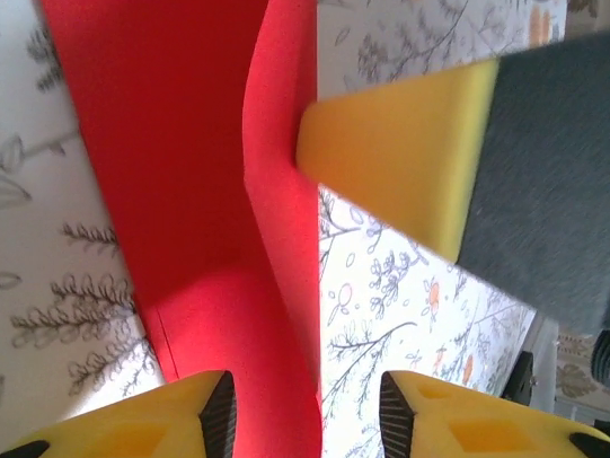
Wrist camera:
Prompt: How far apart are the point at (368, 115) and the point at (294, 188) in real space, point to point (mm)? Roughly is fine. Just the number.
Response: 26

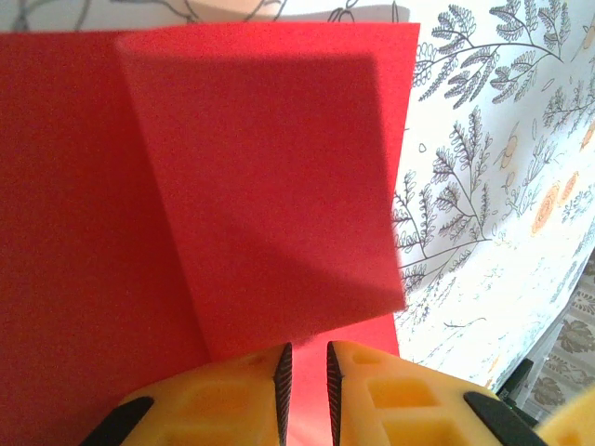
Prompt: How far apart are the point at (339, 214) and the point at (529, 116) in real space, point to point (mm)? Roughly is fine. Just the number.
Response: 112

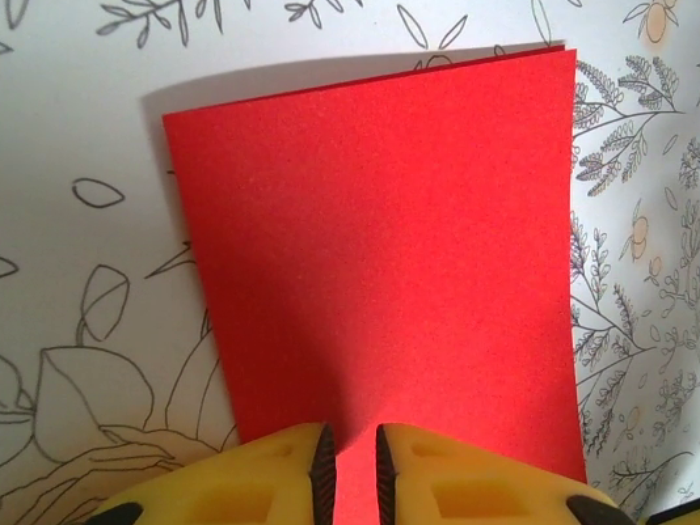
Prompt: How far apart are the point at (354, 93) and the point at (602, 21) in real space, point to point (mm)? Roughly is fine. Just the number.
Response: 83

